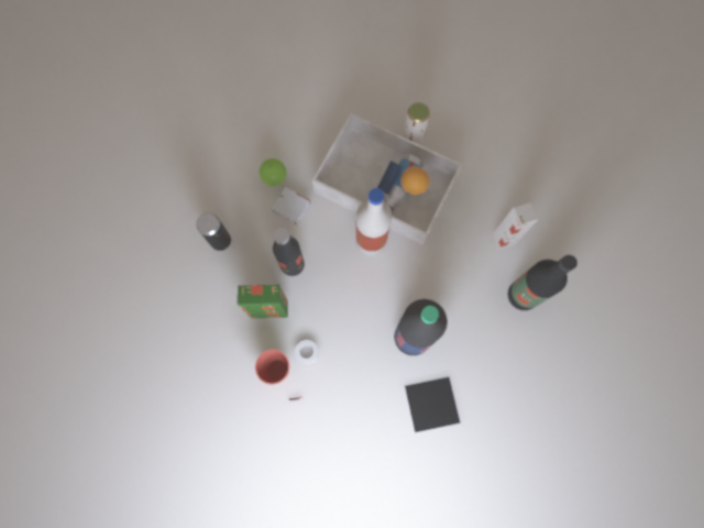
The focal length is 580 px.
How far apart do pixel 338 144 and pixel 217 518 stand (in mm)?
899

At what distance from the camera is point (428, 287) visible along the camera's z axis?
137.4 cm

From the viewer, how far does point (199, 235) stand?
1407 millimetres

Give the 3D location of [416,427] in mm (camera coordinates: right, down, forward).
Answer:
(144, 365, 1287)

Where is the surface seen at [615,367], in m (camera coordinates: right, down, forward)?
(0.607, 0.239, 1.325)

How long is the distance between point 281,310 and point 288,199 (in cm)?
29.7

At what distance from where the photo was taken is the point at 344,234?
4.618 feet

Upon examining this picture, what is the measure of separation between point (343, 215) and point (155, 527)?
0.82 meters

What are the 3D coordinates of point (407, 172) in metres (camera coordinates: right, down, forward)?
(0.129, -0.213, 1.332)

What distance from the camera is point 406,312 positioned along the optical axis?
43.86 inches

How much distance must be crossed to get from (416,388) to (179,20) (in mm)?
1159

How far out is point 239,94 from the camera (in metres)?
1.51

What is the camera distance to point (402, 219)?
141.5cm

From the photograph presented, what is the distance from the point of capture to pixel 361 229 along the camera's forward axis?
1.23m

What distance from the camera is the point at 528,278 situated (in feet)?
3.96

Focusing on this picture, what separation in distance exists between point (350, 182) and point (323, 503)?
2.468 ft

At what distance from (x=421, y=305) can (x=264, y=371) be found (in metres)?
0.42

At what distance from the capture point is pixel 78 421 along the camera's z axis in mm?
1294
